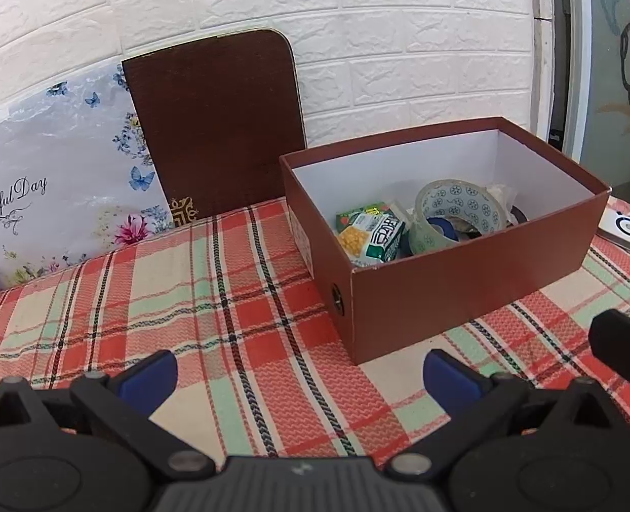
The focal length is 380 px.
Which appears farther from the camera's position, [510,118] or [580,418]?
[510,118]

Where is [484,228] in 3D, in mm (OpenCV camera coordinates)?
(174, -29, 359)

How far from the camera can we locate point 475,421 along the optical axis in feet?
0.232

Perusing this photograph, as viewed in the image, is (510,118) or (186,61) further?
(510,118)

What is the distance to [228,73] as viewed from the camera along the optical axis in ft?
1.414

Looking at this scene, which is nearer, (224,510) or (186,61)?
(224,510)

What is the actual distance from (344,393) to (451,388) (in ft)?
0.589

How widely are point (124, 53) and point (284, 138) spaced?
9.78 inches

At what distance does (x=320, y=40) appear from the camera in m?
0.462

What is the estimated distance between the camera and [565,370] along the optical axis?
0.830ft

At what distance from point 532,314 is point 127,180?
1.650ft

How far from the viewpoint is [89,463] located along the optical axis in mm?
51

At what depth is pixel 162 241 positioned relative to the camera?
0.471m

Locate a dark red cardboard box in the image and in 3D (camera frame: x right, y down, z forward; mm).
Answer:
(476, 290), at (132, 28, 287)

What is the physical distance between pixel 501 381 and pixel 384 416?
0.187 meters

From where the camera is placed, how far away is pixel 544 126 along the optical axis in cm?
63.8

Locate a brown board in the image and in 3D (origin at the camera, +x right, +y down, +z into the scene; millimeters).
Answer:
[213,123], at (-131, -173, 458)

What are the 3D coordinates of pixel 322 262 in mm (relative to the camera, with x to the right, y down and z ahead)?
(6, 5, 307)

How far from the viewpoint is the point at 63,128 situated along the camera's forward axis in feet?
1.269
